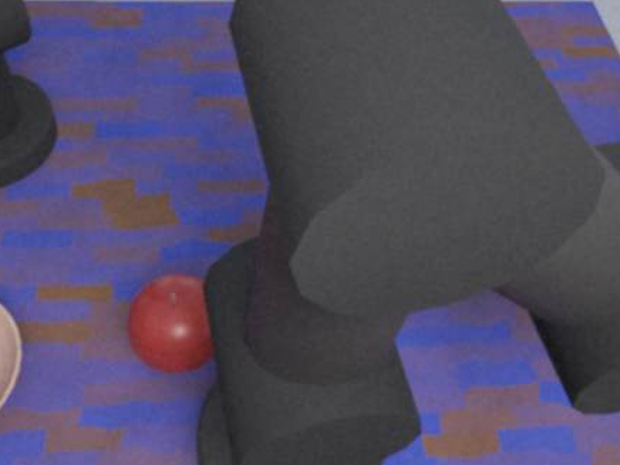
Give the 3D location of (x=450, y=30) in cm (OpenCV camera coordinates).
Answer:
(4.3, -6.2, 22.5)

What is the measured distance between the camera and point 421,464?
0.586 metres

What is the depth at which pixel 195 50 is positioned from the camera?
2.680 feet

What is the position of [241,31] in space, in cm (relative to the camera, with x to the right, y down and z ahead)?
(-2.6, -7.7, 27.9)

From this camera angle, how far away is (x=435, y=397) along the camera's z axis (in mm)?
617

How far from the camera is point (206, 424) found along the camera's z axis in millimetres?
552

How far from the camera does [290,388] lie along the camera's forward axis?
1.259 feet

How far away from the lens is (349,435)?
399 millimetres

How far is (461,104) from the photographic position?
0.682 ft

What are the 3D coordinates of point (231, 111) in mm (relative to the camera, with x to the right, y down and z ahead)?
(-83, -127, 770)

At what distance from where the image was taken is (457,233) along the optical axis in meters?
0.245

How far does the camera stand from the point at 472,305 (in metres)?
0.667
